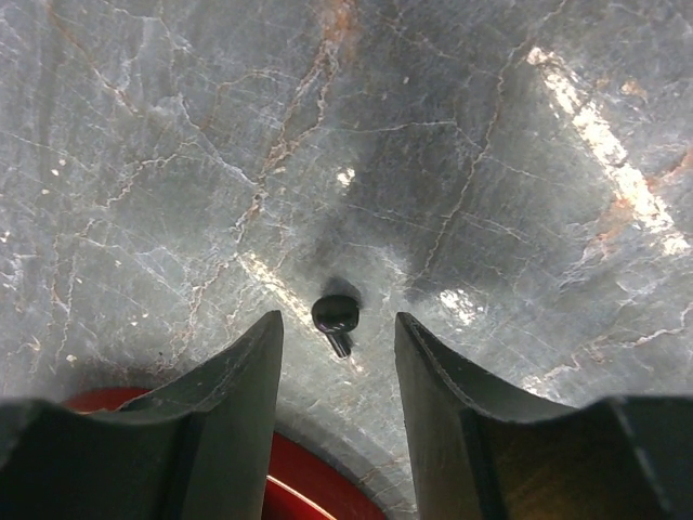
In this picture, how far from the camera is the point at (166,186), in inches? 6.5 inches
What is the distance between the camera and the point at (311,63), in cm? 12.8 centimetres
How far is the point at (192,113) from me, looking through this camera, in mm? 146 millimetres
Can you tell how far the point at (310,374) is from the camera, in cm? 19.2 centimetres
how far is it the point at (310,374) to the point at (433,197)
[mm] 101 millimetres
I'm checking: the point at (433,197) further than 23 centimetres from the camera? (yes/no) no
